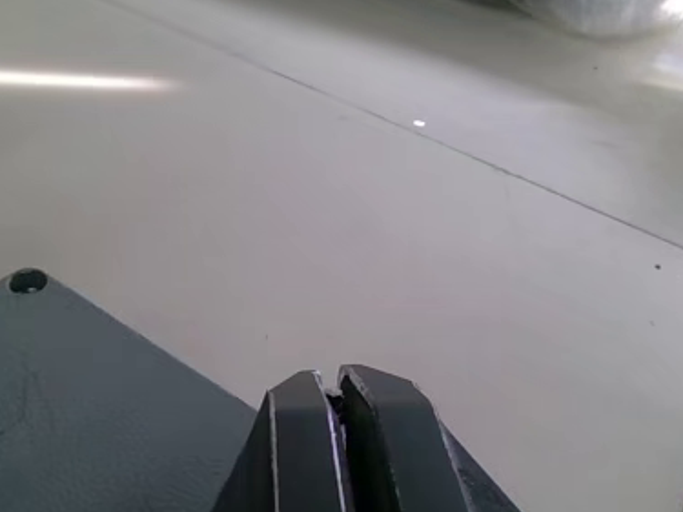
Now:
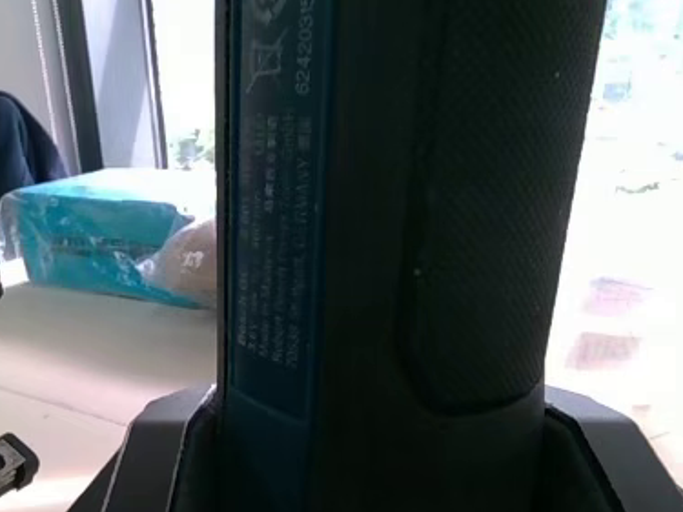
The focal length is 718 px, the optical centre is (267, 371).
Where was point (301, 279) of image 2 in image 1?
moved
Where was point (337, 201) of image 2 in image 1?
moved
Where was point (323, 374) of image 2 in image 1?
moved
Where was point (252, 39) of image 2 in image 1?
moved
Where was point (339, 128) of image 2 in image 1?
moved
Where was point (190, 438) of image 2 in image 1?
on the gripper
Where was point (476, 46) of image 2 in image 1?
out of view
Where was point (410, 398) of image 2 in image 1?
out of view
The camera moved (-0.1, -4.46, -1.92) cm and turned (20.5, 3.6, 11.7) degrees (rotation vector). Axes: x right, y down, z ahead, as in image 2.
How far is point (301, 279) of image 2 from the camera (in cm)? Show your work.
Match in image 1: it moved, so can't triangulate
Depth by eye: about 6.5 cm
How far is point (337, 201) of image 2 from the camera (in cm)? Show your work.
Match in image 1: it moved, so can't triangulate
Depth by eye: about 6.1 cm
